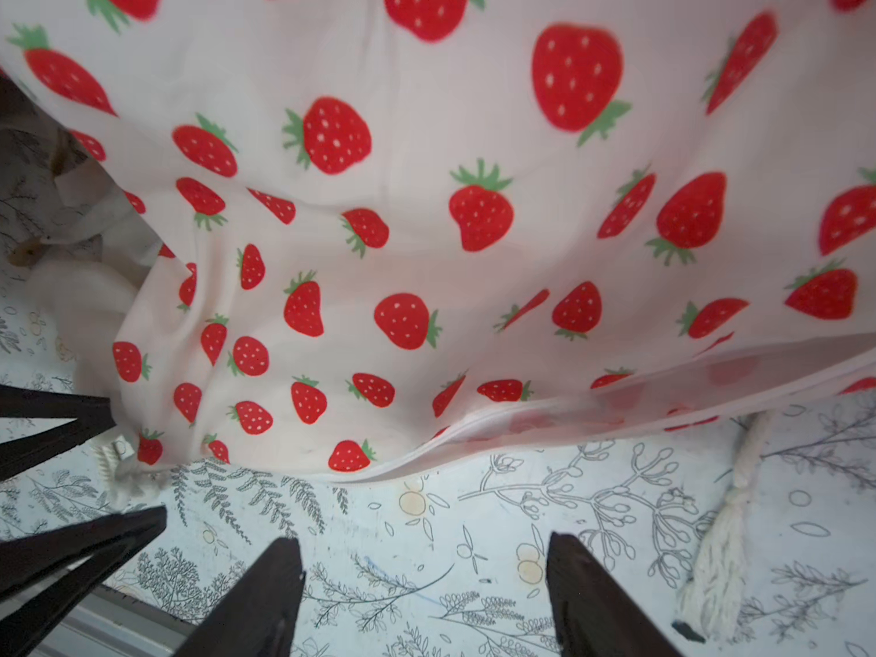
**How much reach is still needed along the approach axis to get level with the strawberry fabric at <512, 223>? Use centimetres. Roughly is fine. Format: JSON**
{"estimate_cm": 4}

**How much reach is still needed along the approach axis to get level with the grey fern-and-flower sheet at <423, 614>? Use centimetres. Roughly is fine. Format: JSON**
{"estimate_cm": 5}

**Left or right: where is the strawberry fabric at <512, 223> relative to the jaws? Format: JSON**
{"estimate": "right"}

